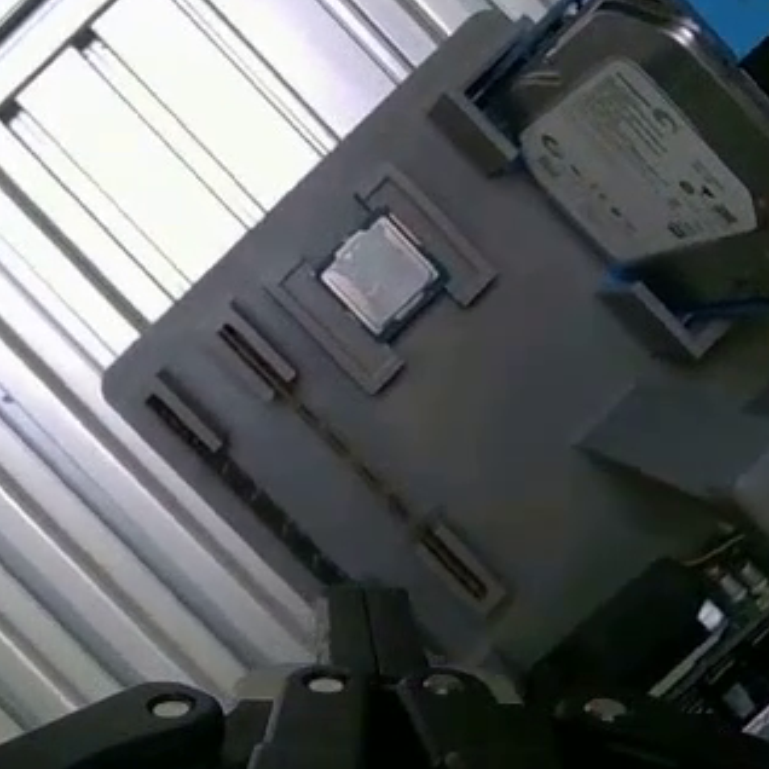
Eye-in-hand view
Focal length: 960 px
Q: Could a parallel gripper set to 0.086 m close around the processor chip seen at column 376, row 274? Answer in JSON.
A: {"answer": true}
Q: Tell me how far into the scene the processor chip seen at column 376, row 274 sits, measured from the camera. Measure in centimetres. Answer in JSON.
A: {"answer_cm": 34.5}
